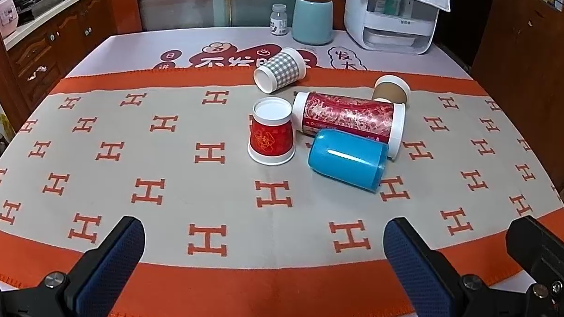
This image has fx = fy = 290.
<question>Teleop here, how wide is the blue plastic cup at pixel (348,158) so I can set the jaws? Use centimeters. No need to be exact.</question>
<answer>6 cm.</answer>
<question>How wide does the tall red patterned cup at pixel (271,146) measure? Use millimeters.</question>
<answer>59 mm.</answer>
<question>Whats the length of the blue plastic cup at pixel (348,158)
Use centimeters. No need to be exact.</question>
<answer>10 cm.</answer>
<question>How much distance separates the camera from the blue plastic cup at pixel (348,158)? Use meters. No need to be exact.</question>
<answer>0.36 m.</answer>
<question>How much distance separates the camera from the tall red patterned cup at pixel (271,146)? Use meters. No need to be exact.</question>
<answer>0.40 m.</answer>
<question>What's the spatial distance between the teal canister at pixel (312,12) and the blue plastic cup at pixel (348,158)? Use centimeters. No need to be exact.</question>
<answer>48 cm.</answer>
